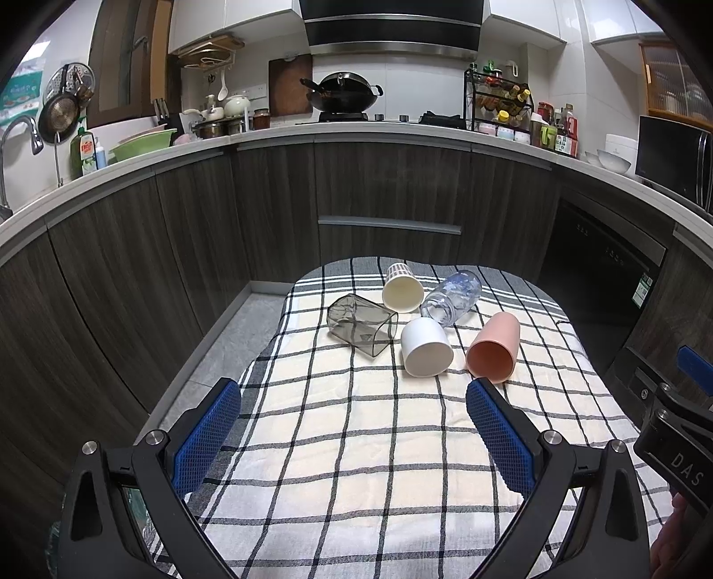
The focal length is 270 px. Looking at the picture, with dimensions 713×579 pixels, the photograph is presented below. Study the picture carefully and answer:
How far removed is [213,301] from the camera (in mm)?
1038

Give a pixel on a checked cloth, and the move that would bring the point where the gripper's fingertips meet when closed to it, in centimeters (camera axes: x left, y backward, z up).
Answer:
(357, 446), offset (-0.5, -15.1, -12.8)

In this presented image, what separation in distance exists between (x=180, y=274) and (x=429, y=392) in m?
0.87

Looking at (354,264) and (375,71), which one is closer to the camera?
(354,264)

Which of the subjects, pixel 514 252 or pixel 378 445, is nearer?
pixel 378 445

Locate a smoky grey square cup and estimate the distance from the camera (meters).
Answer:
(361, 324), 0.380 meters

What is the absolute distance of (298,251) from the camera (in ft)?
3.94

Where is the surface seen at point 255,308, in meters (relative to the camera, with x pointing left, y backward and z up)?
(0.477, -1.283, -0.028)

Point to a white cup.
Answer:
(426, 346)

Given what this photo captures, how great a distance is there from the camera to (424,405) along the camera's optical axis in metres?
0.33

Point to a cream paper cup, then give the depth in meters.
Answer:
(402, 287), 0.464 meters

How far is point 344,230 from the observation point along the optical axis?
110.5 centimetres

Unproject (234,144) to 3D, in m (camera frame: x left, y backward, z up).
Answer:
(0.497, -0.929, 0.661)

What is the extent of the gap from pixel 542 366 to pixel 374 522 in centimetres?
34.7

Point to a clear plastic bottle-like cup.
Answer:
(451,297)

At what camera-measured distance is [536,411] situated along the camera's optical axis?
0.976ft

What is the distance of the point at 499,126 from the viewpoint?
0.96m

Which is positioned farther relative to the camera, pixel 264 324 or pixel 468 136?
pixel 264 324

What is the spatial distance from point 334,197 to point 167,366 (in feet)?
2.92

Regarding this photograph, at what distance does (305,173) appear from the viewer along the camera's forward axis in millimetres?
984

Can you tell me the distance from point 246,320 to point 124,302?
2.167 feet

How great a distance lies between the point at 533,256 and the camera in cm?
99.5

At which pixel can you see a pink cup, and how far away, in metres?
[493, 354], 0.362 metres
